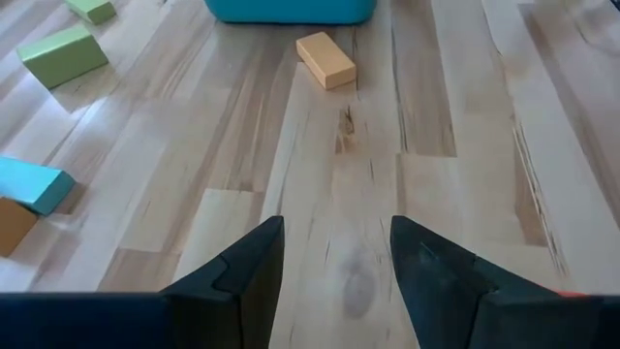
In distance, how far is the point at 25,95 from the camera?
0.949ft

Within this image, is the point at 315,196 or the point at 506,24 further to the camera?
the point at 506,24

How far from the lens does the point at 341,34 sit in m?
0.32

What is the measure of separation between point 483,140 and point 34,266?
12.41 inches

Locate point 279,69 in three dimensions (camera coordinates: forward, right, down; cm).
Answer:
(29.0, -3.0, -10.0)

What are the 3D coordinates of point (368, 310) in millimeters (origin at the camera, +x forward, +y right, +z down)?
(171, 31, 73)

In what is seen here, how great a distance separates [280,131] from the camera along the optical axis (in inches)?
9.73

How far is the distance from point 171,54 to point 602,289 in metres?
0.38

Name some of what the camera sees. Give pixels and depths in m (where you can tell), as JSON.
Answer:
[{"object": "teal bin", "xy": [290, 10]}, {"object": "tan block", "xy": [325, 59], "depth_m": 0.273}]

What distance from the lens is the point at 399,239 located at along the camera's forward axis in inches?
3.82

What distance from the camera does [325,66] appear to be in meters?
0.27

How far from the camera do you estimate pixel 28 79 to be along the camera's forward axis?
0.991 feet

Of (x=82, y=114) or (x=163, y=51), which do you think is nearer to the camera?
(x=82, y=114)

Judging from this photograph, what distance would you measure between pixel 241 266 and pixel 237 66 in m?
0.26

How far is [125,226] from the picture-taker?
0.21 m

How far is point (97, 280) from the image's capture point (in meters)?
0.19

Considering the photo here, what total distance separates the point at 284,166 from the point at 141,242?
10.6cm

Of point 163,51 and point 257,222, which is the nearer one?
point 257,222
